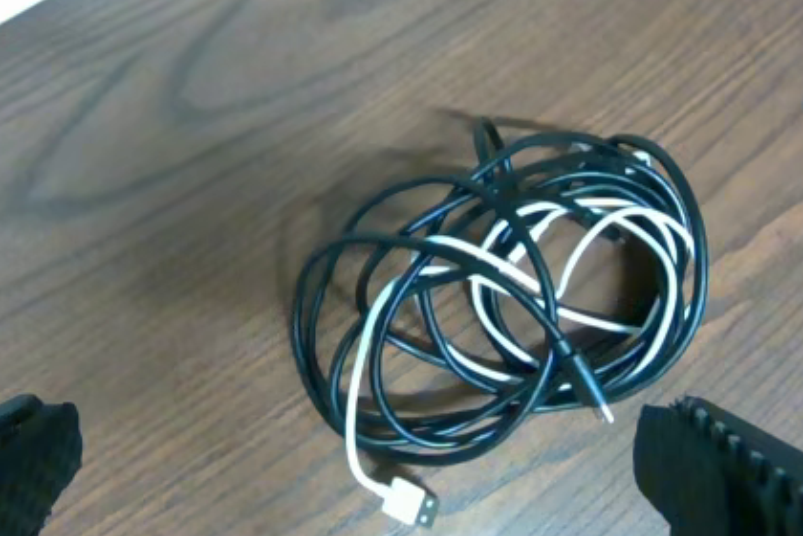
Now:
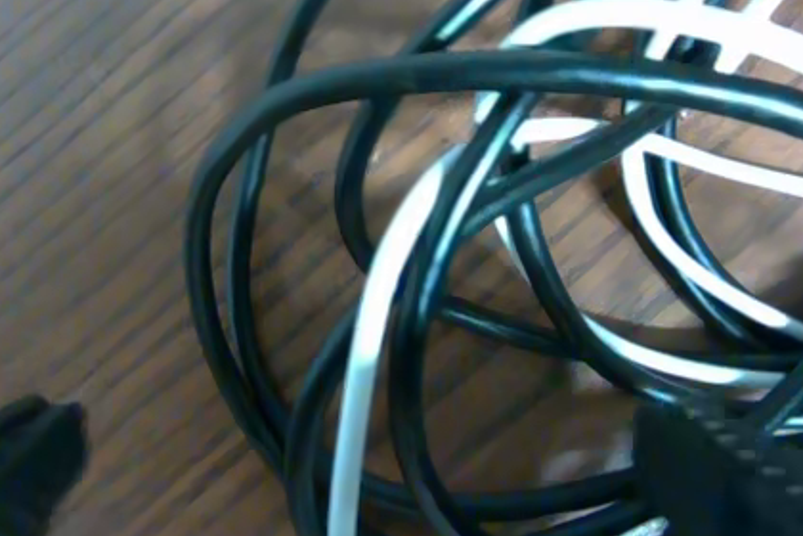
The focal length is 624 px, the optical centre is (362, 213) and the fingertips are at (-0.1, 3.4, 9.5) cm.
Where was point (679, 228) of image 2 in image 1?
[493, 316]
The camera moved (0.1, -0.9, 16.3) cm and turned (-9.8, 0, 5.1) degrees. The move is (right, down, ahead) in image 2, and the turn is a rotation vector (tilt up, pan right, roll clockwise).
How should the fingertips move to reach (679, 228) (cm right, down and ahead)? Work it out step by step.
In image 1: (493, 316)
Lens distortion: small
Without the rotation = (493, 316) rotated by (9.8, 0, -5.1) degrees = (495, 197)
Disparity in x = 495 - 679 = -184 px
Pixels from centre = 495 - 362 = 133 px
Depth = (focal length × move right - pixels from centre × move ahead) / disparity = (624 × 0.1 - 133 × 16.3) / (-184) = (62.4 - 2167.9) / (-184) = -2105.5 / (-184) = 11.4 cm
Right of the camera = (x - centre x) × depth / focal length = (679 - 362) × 11.4 / 624 = 5.8 cm
Down from the camera = (y - centre y) × depth / focal length = (228 - 213) × 11.4 / 624 = 0.3 cm
From the fingertips = (right, down, depth) - fingertips = (5.8, 0.3, 11.4) - (-0.1, 3.4, 9.5) = (5.9, -3.1, 1.9) cm
Between the fingers? no
